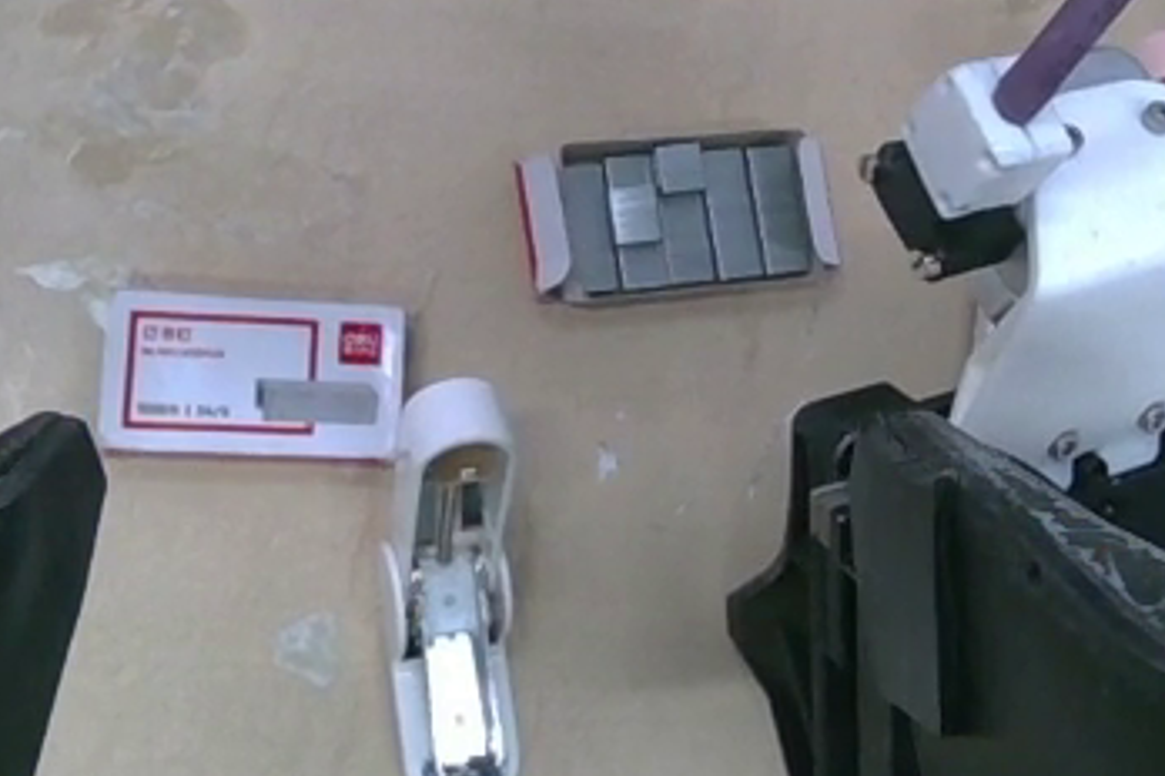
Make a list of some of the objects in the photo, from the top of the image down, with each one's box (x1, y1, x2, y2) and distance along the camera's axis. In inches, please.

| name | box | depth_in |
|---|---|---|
| open box of staples | [519, 130, 840, 304] | 14.6 |
| silver staple strip | [653, 140, 706, 197] | 14.8 |
| silver staple strip | [747, 144, 813, 278] | 15.0 |
| silver staple strip | [703, 147, 767, 281] | 14.9 |
| silver staple strip | [559, 161, 623, 298] | 14.6 |
| silver staple strip | [659, 187, 716, 284] | 14.8 |
| red and white staple box | [97, 291, 405, 462] | 12.9 |
| silver staple strip | [254, 378, 378, 425] | 13.1 |

